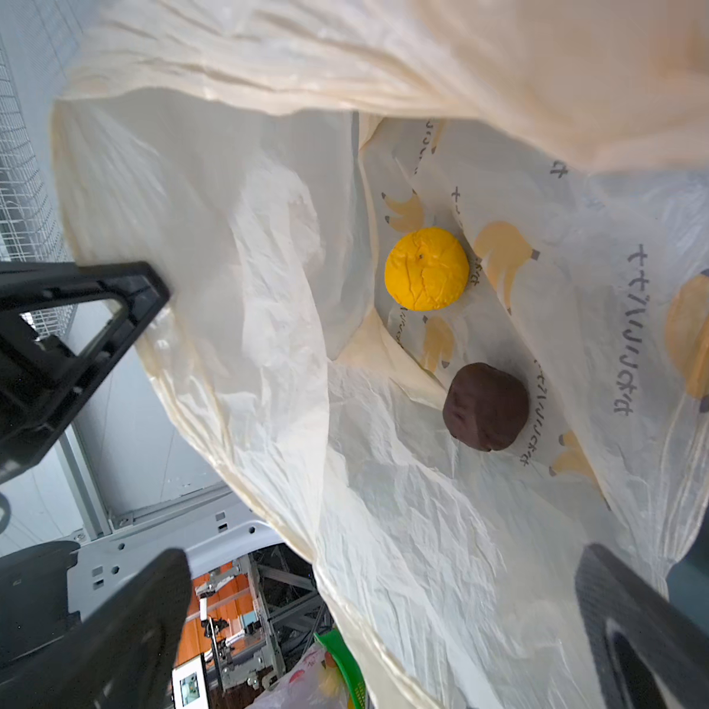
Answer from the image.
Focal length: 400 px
- Suppose you drive the end effector forward by 0.4 m. Would you still come up short of the orange round fruit? Return JSON.
- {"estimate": false}
- Suppose you drive the end effector forward by 0.08 m. Would you still come up short of the dark brown ball? Return JSON.
- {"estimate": true}
- quick check: the dark brown ball left or right of the tool tip
Return JSON.
- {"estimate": "right"}
- Give the lateral move that would center the gripper on the orange round fruit. (in metres) Roughly is fine. Return JSON. Positive means right.
- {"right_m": 0.04}
